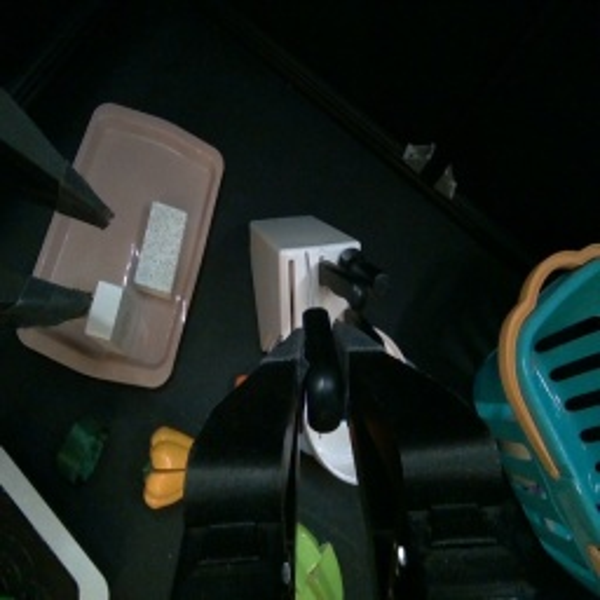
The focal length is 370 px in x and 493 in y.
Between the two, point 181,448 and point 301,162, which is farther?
point 301,162

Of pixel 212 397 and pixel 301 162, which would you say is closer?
pixel 212 397

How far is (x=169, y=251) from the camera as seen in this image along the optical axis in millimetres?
374

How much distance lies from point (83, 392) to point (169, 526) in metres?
0.13

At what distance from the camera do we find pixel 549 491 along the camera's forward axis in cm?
33.5

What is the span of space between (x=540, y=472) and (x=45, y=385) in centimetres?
48.5

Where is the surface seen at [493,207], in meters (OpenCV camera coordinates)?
(0.249, -0.089, 0.476)

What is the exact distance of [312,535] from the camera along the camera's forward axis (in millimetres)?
375

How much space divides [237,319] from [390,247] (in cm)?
20.3

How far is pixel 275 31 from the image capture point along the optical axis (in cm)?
44.9

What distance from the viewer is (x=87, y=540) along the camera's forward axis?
32.6cm

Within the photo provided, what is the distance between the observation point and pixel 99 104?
408 mm

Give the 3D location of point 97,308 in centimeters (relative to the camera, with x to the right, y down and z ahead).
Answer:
(-16.9, 0.6, 30.2)

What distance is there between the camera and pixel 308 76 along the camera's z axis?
1.527ft

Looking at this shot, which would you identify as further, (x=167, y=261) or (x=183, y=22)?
(x=183, y=22)

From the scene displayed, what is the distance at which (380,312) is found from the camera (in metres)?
0.44

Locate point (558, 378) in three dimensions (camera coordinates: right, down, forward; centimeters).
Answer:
(33.1, 7.7, 46.9)

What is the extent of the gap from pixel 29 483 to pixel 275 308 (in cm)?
23.4

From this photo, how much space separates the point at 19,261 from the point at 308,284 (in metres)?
0.29

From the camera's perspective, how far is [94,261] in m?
0.37
